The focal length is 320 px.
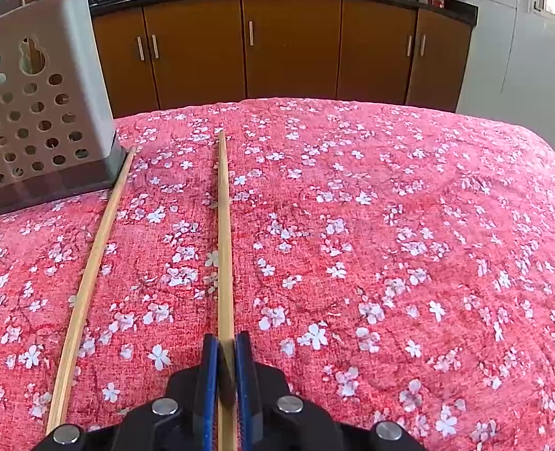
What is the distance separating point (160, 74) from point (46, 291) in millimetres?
1250

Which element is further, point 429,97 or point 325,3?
point 429,97

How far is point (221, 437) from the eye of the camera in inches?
3.61

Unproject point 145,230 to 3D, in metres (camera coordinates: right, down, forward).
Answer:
(-0.074, 0.002, 0.169)

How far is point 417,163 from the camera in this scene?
24.4 cm

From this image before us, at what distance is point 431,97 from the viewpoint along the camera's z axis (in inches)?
56.68

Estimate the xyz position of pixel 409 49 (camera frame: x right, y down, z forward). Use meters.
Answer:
(0.646, -0.832, 1.247)

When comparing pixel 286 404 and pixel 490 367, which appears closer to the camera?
pixel 286 404

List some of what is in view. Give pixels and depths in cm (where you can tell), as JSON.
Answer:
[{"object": "white wall", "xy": [538, 82]}, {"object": "perforated grey utensil holder", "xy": [19, 118], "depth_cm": 14.4}]

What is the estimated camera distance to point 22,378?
0.314 ft

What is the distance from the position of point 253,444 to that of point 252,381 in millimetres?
22

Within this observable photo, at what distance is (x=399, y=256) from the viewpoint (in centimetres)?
16.5

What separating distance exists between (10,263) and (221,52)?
1.235m

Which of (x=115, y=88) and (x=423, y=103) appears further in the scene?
(x=423, y=103)

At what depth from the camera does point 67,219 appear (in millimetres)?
174

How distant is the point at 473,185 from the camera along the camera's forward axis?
23.1cm

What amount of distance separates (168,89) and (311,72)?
0.609m

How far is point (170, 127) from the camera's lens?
0.266 metres
